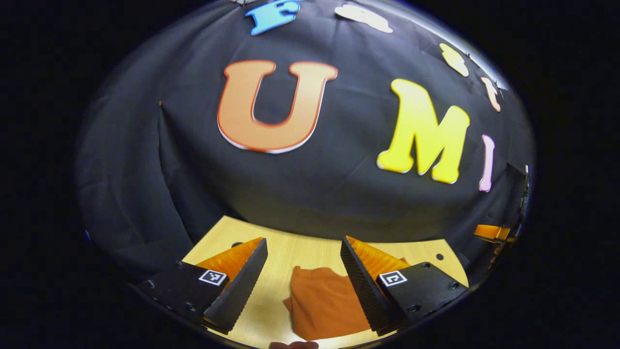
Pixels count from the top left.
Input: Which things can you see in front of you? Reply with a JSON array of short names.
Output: ["gripper fingers", "light wooden table", "reddish-orange cloth-like item", "black fabric backdrop", "colourful letters"]
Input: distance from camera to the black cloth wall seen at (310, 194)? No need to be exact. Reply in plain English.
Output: Around 40 cm.
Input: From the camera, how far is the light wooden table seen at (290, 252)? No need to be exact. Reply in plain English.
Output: Depth: 49 cm.
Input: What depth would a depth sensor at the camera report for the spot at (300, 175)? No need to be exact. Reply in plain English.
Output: That's 38 cm.
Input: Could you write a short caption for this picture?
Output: A robot gripper reaches over a wooden table before a black backdrop with bright letters.
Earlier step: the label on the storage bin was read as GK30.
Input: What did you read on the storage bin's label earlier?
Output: GK30
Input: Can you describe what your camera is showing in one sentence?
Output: A fisheye view shows my two gripper fingers over a light wooden table with a reddish-orange cloth-like item on it, in front of a black fabric backdrop decorated with colourful letters.
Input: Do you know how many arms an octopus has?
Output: An octopus has eight arms.
